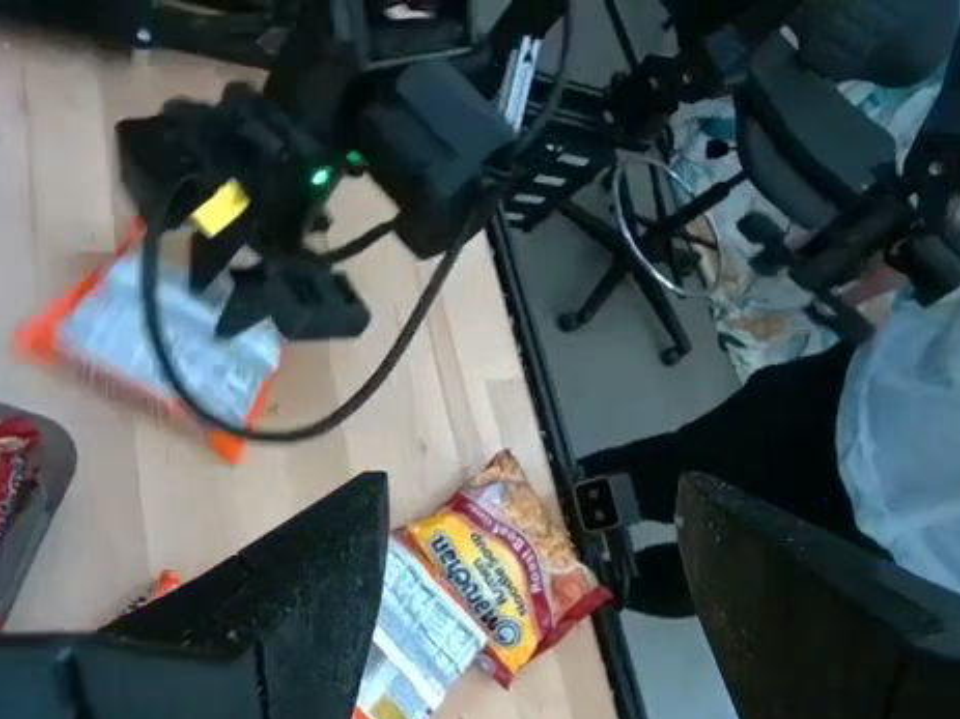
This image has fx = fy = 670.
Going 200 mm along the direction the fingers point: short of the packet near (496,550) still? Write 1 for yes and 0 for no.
1

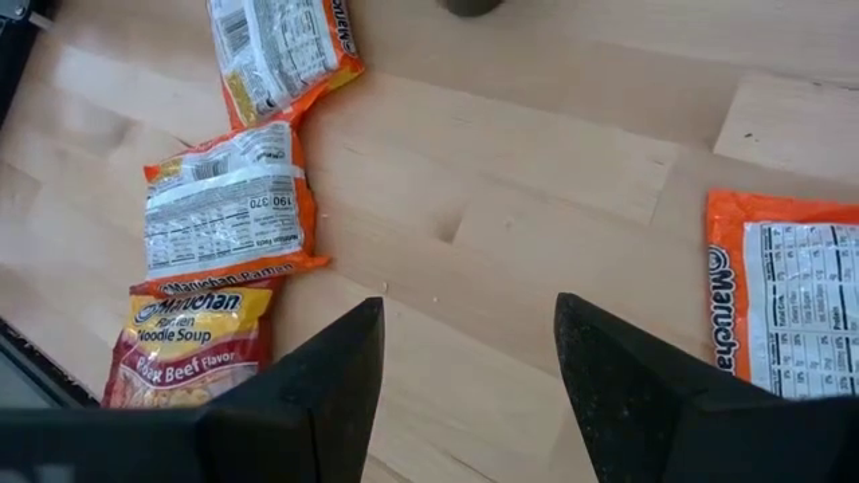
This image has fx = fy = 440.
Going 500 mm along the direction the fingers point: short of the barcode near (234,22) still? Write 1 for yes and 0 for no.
0

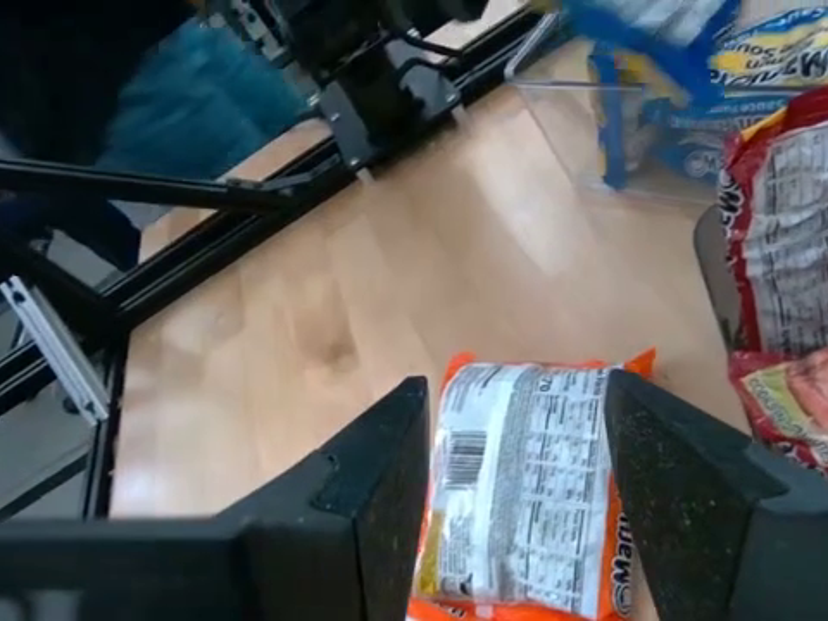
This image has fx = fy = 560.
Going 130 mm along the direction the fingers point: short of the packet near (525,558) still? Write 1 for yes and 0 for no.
0

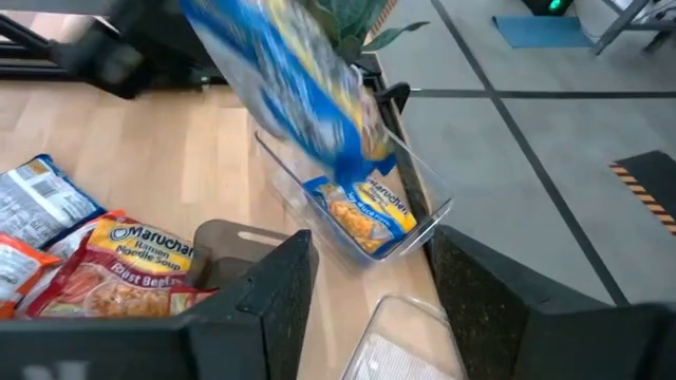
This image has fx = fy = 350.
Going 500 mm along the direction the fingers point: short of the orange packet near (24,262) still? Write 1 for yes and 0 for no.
0

